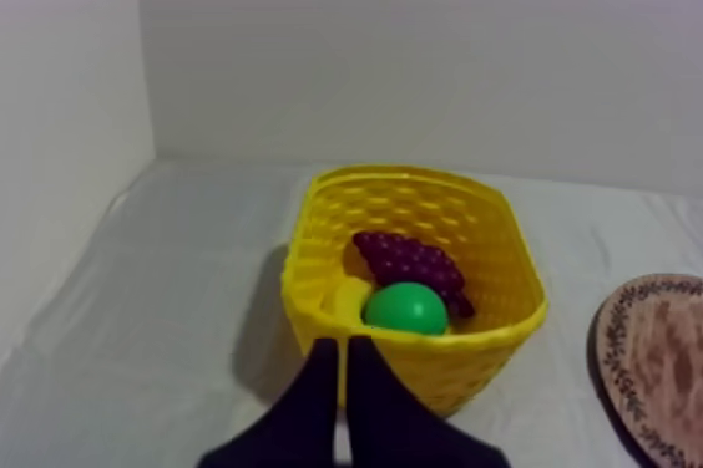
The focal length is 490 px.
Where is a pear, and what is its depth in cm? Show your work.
Pixel: (405, 308)
Endpoints: (367, 302), (447, 312)
Span in the image = sqrt((447 - 367)**2 + (312 - 302)**2) = 81 px
True span ~ 6.8 cm
Distance = focal length * true span / span in the image = 490 * 6.8 / 81 = 41.1 cm
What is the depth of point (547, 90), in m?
0.614
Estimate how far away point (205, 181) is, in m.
0.672
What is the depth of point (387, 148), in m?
0.694
